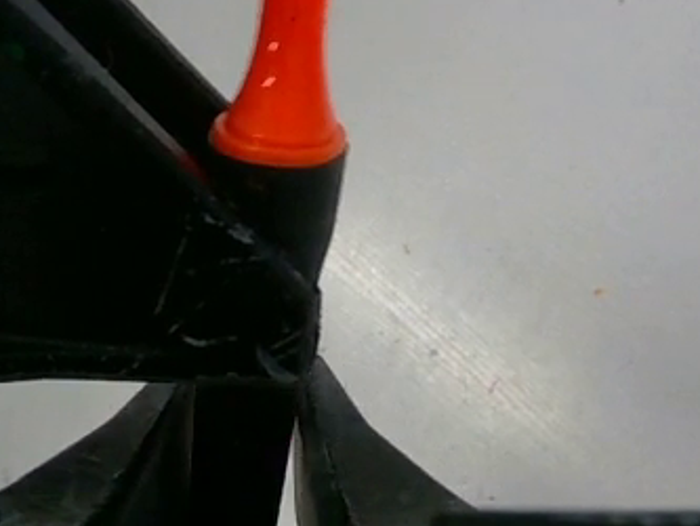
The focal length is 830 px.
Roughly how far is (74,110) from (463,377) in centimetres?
38.6

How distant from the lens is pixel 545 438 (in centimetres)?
42.5

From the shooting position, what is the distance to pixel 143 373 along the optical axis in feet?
0.304

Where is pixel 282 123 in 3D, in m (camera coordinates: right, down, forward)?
(-0.008, -0.016, 0.093)

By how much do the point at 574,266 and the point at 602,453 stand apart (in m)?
0.099

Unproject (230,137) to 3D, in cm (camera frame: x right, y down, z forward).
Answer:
(-1.4, -1.4, 9.5)

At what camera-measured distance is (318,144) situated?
94 mm

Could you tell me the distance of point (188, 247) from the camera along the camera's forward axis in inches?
3.50

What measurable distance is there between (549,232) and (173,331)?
39.4cm

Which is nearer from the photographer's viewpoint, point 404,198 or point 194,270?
point 194,270

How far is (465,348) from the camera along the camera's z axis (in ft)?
1.489

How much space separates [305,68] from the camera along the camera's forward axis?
0.310ft

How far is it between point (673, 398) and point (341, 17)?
12.53 inches

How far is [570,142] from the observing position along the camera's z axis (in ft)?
1.576

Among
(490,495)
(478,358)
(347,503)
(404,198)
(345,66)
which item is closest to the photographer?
(347,503)

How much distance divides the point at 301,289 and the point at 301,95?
0.022 m

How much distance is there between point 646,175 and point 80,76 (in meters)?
0.424

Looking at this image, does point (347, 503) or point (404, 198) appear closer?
point (347, 503)

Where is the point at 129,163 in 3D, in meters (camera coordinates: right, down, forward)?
(-0.023, -0.010, 0.084)

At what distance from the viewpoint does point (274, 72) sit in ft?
0.308

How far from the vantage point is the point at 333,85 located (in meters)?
0.543

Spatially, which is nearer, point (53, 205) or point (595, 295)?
point (53, 205)

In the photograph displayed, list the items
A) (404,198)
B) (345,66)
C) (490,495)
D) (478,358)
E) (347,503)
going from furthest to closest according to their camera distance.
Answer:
(345,66), (404,198), (478,358), (490,495), (347,503)
